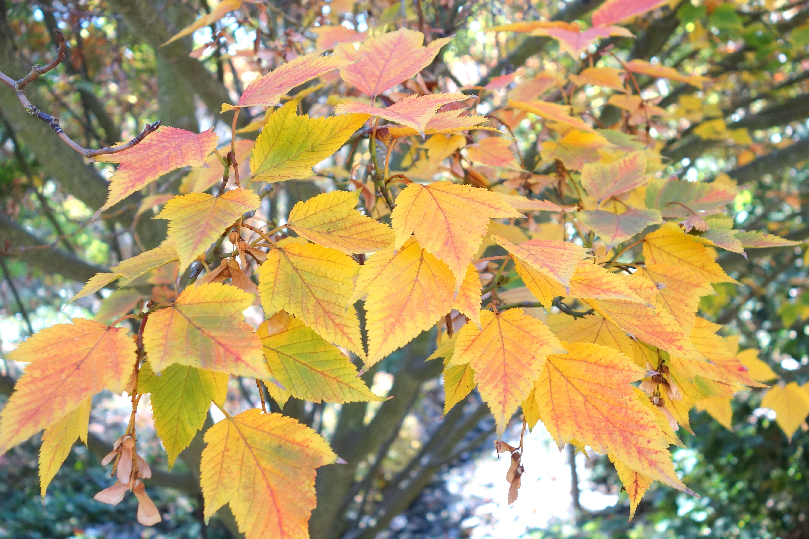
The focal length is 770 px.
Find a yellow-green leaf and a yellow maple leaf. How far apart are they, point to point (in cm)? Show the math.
Yellow-green leaf: at (309, 363), depth ≈ 36.4 cm
Yellow maple leaf: at (264, 483), depth ≈ 34.4 cm
Difference across the image ≈ 5.5 cm
Depth difference = 36.4 − 34.4 = 2.0 cm
Total distance = √(difference across the image² + depth difference²) = √(5.5² + 2.0²) = 5.9 cm
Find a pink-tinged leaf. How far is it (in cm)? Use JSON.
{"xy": [406, 108], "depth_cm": 36.1}
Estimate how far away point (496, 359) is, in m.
0.353
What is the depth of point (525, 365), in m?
0.348
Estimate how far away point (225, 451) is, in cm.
35.0
